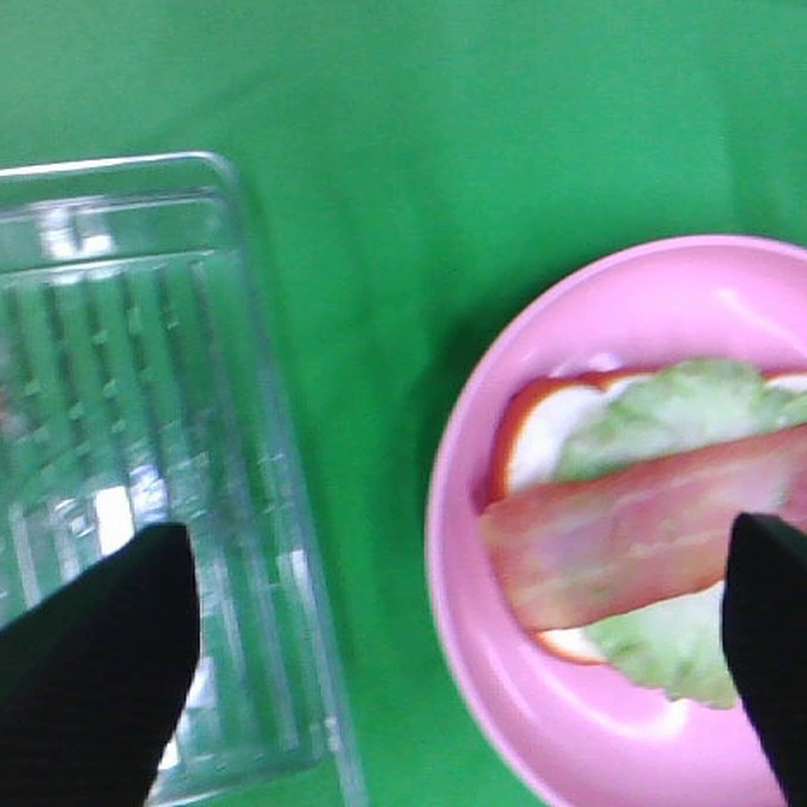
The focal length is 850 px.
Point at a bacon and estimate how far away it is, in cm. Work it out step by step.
Position in the image: (583, 552)
Opposite edges: (652, 459), (692, 590)
Size in pixels = sqrt((692 - 652)^2 + (590 - 459)^2) = 137 px
True size ≈ 4.3 cm
Distance = focal length * true size / size in pixels = 850 * 4.3 / 137 = 26.7 cm
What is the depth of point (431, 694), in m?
0.286
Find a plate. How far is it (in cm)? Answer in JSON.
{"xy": [590, 738], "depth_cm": 28.6}
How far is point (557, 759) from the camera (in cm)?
27.4
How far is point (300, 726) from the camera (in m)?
0.274
